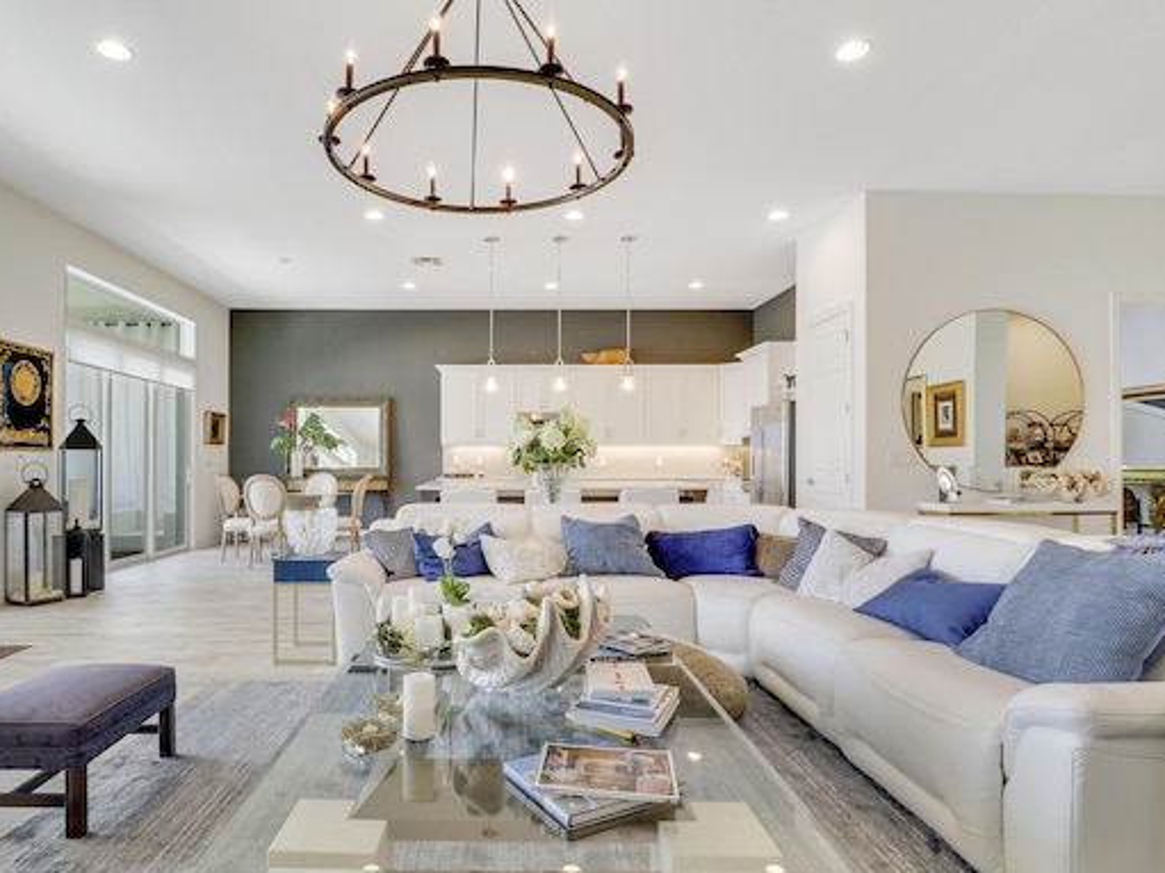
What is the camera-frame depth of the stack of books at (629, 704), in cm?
191.5
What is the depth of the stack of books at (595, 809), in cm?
144.4
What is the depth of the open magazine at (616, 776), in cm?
153.4
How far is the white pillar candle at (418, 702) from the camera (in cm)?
182.6
